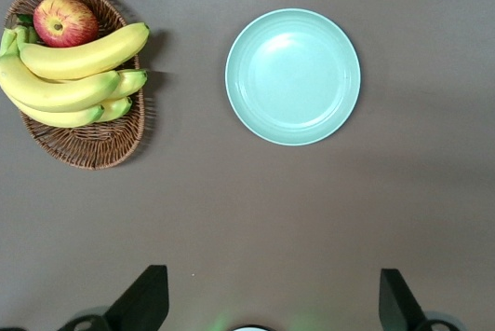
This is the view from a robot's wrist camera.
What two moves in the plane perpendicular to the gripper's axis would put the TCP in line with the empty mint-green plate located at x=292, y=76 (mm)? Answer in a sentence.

Aligning the claw with the empty mint-green plate located at x=292, y=76 in the end effector's frame takes 3 millimetres to the right and 142 millimetres up.

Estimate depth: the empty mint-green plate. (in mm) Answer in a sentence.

The camera sees the empty mint-green plate at a depth of 547 millimetres.

